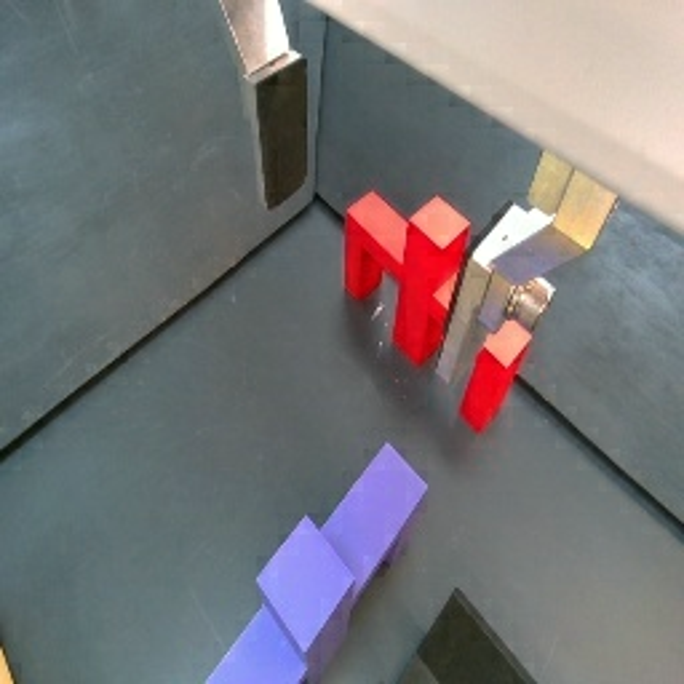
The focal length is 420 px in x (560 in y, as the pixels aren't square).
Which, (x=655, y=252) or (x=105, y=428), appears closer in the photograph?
(x=655, y=252)

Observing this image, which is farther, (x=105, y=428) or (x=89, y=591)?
(x=105, y=428)

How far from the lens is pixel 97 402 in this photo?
0.33 meters

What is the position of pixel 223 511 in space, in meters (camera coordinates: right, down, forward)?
(-0.078, 0.088, 0.292)

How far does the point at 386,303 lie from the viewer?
1.251 ft

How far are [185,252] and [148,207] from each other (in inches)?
1.60

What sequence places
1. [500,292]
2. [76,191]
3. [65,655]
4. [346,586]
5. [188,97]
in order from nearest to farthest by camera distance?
[500,292]
[346,586]
[65,655]
[76,191]
[188,97]

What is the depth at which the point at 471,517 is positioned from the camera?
0.952 feet

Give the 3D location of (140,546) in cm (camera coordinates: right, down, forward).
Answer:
(-13.1, 10.2, 28.0)

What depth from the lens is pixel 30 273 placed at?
0.999 ft

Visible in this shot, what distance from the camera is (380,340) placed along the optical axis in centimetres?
36.2

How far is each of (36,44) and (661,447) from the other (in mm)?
489

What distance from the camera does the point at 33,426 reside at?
32.1cm

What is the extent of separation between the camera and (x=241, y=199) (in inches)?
15.48

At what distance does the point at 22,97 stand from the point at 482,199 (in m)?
0.35

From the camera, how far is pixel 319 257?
0.41 metres

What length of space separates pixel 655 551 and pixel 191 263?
391mm

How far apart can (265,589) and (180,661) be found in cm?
11.9

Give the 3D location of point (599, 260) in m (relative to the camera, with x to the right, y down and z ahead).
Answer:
(0.195, -0.047, 0.305)

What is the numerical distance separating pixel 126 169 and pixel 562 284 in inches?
13.80

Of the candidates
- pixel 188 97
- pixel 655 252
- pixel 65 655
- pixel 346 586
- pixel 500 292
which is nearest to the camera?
pixel 500 292

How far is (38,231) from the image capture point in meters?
0.31
